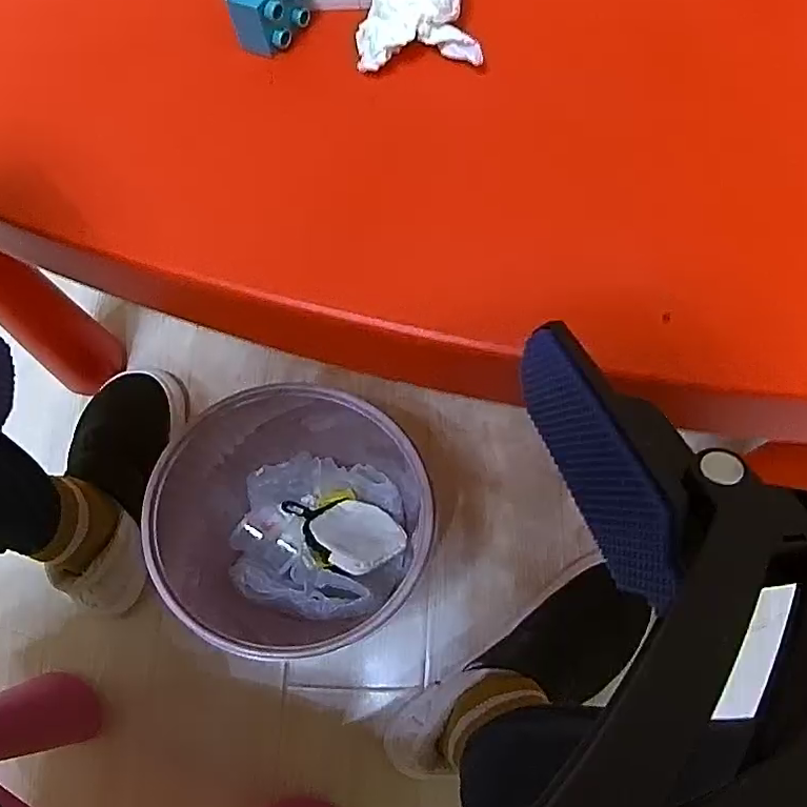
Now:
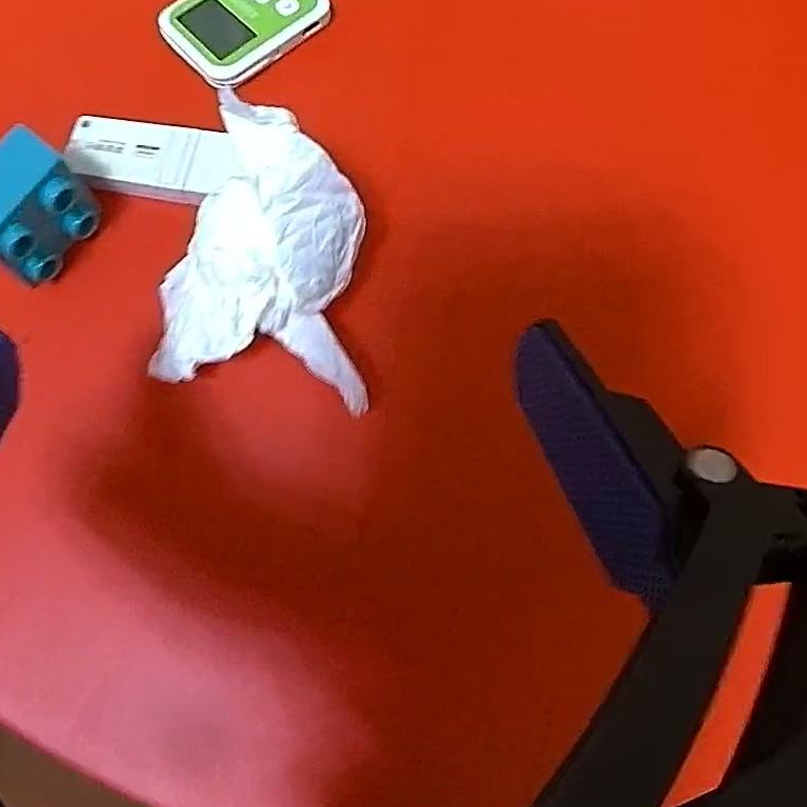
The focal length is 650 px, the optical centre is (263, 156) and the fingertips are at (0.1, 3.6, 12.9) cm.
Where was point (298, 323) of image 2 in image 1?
[437, 25]
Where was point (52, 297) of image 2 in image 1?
[284, 60]
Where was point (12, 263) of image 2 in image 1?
[269, 26]
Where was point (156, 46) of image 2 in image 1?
out of view
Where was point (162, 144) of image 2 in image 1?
out of view
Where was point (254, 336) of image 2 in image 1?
[413, 38]
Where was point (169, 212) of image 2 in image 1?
[348, 12]
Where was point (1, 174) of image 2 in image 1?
out of view
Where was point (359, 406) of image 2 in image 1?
[477, 56]
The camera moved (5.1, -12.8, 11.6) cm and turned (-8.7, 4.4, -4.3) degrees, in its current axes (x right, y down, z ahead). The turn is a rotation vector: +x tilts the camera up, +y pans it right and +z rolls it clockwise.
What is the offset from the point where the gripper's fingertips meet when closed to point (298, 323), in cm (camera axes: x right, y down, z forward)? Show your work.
Same point in image 1: (437, 25)
Lens distortion: small
Without the rotation = (437, 25) rotated by (8.7, -4.4, 4.3) degrees = (404, -66)
Parallax in y = -66 - 323 = -389 px
Pixels from centre = -66 - 156 = -222 px
Depth = (focal length * move down - pixels from centre * move ahead) / parallax = (650 * (-12.8) - (-222) * 11.6) / (-389) = (-8320 - (-2575.2)) / (-389) = -5744.8 / (-389) = 14.8 cm
Right of the camera = (x - centre x) * depth / focal length = (298 - 263) * 14.8 / 650 = 0.8 cm
Down from the camera = (y - centre y) * depth / focal length = (323 - 156) * 14.8 / 650 = 3.8 cm
From the fingertips = (right, down, depth) - fingertips = (0.8, 3.8, 14.8) - (0.1, 3.6, 12.9) = (0.7, 0.2, 1.9) cm
Between the fingers? no
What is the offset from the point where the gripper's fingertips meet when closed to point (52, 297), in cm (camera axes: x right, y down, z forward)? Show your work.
Same point in image 1: (284, 60)
Lens distortion: small
Without the rotation = (284, 60) rotated by (8.7, -4.4, 4.3) degrees = (245, -44)
Parallax in y = -44 - 297 = -341 px
Pixels from centre = -44 - 156 = -200 px
Depth = (focal length * move down - pixels from centre * move ahead) / parallax = (650 * (-12.8) - (-200) * 11.6) / (-341) = (-8320 - (-2320)) / (-341) = -6000 / (-341) = 17.6 cm
Right of the camera: about -6.0 cm
Down from the camera: about 4.0 cm
From the fingertips = (right, down, depth) - fingertips = (-6.0, 4.0, 17.6) - (0.1, 3.6, 12.9) = (-6.1, 0.4, 4.7) cm
Between the fingers? no
